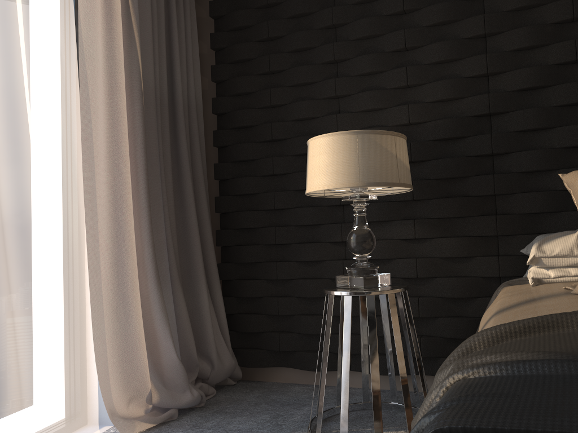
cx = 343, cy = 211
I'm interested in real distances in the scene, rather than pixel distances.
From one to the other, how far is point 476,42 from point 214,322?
2024 millimetres

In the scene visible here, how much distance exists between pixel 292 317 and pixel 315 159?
3.67 feet

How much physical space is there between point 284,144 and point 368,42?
735 millimetres

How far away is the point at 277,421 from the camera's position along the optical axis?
225 centimetres

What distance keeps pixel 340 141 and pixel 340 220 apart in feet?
2.73

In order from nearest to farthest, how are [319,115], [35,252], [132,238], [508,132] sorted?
[35,252], [132,238], [508,132], [319,115]

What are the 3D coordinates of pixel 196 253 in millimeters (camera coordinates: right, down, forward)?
(-787, 227, 2658)

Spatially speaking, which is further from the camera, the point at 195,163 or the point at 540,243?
the point at 195,163

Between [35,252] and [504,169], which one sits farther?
[504,169]

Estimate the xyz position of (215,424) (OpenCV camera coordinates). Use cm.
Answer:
(-58, 96, 224)

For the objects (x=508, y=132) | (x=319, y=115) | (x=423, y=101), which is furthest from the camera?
(x=319, y=115)

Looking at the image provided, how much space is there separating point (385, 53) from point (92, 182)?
61.7 inches

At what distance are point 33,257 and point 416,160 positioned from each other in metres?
1.73

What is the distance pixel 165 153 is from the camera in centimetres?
262

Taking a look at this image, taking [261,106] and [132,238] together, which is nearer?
[132,238]

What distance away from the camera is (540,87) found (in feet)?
7.75

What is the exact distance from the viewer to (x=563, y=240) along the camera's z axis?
6.28ft

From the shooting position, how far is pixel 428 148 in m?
2.54

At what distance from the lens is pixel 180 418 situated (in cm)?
234

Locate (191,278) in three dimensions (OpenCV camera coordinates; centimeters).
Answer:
(-82, 36, 266)

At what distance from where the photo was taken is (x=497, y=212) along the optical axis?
2.44 m

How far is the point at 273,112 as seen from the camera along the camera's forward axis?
114 inches

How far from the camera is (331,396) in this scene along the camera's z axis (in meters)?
2.58
